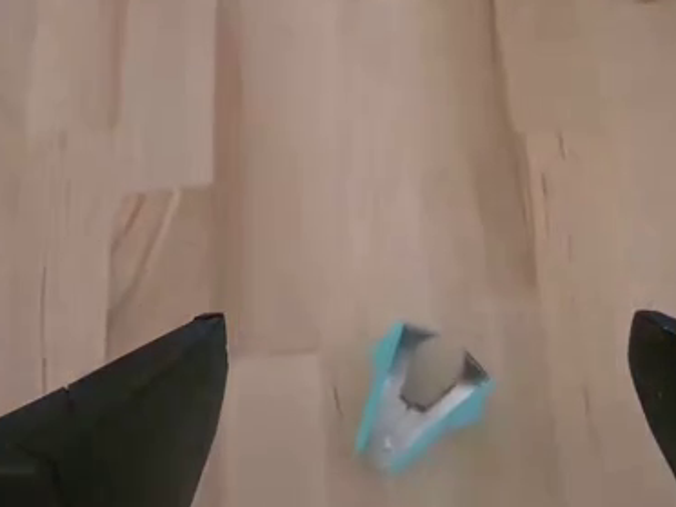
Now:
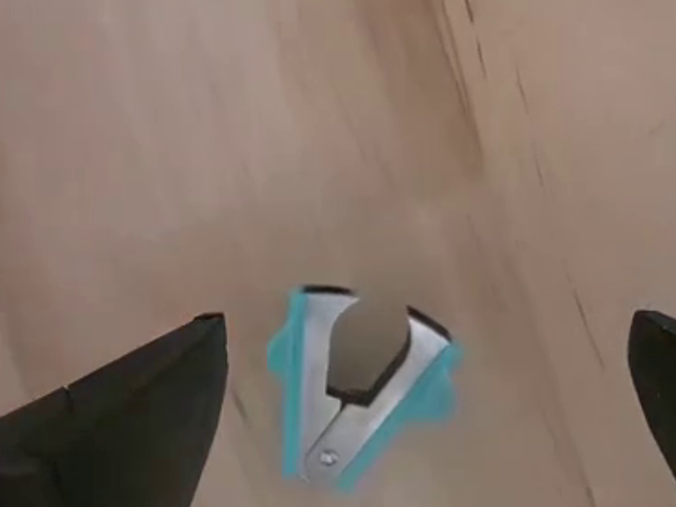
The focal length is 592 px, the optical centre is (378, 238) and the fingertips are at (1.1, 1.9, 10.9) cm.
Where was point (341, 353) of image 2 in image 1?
[415, 374]
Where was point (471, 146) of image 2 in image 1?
[529, 270]
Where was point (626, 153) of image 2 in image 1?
[634, 296]
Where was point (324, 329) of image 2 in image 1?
[406, 353]
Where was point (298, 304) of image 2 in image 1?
[399, 325]
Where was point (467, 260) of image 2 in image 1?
[513, 340]
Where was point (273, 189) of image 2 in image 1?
[397, 272]
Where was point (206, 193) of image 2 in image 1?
[357, 263]
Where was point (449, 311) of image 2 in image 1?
[492, 365]
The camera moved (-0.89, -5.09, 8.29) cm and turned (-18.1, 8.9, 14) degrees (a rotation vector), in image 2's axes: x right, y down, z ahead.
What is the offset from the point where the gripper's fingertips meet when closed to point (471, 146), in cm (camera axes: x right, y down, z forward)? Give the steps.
Match in image 1: (529, 270)
Lens distortion: small
Corrected for the turn = (529, 270) rotated by (18.1, -8.9, -14) degrees = (419, 55)
Disparity in y = 55 - 146 = -91 px
Pixels from centre = 55 - 238 = -183 px
Depth = (focal length · move down - pixels from centre · move ahead) / disparity = (592 · (-5.09) - (-183) · 8.29) / (-91) = (-3013.28 - (-1517.07)) / (-91) = -1496.21 / (-91) = 16.4 cm
Right of the camera = (x - centre x) · depth / focal length = (471 - 378) · 16.4 / 592 = 2.6 cm
Down from the camera = (y - centre y) · depth / focal length = (146 - 238) · 16.4 / 592 = -2.5 cm
From the fingertips = (right, down, depth) - fingertips = (2.6, -2.5, 16.4) - (1.1, 1.9, 10.9) = (1.5, -4.4, 5.5) cm
Between the fingers? no
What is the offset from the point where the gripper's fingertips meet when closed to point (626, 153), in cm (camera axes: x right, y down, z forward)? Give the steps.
Match in image 1: (634, 296)
Lens distortion: small
Corrected for the turn = (634, 296) rotated by (18.1, -8.9, -14) degrees = (521, 58)
Disparity in x = 521 - 626 = -105 px
Pixels from centre = 521 - 378 = 143 px
Depth = (focal length · move right - pixels from centre · move ahead) / disparity = (592 · (-0.89) - 143 · 8.29) / (-105) = (-526.88 - 1185.47) / (-105) = -1712.35 / (-105) = 16.3 cm
Right of the camera = (x - centre x) · depth / focal length = (626 - 378) · 16.3 / 592 = 6.8 cm
Down from the camera = (y - centre y) · depth / focal length = (153 - 238) · 16.3 / 592 = -2.3 cm
From the fingertips = (right, down, depth) - fingertips = (6.8, -2.3, 16.3) - (1.1, 1.9, 10.9) = (5.7, -4.2, 5.4) cm
Between the fingers? no
